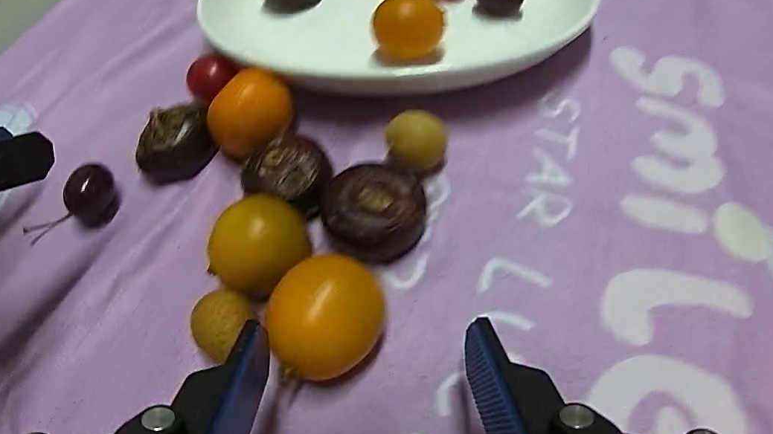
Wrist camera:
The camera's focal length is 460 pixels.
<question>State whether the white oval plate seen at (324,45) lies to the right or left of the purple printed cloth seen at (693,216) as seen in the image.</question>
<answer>Left.</answer>
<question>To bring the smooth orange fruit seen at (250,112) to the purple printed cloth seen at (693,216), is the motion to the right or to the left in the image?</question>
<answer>Right.</answer>
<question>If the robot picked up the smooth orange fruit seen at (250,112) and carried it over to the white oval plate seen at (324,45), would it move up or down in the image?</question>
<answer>Up.</answer>
